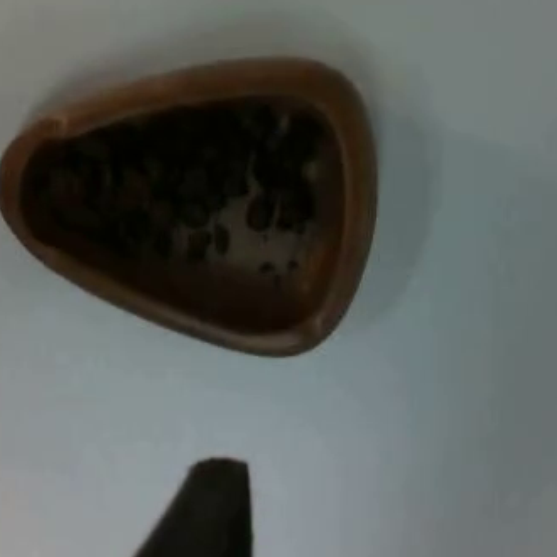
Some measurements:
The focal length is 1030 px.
### Estimate the cup's real width, not how big it looks in the image. Give it in cm. Return JSON.
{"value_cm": 9.4}

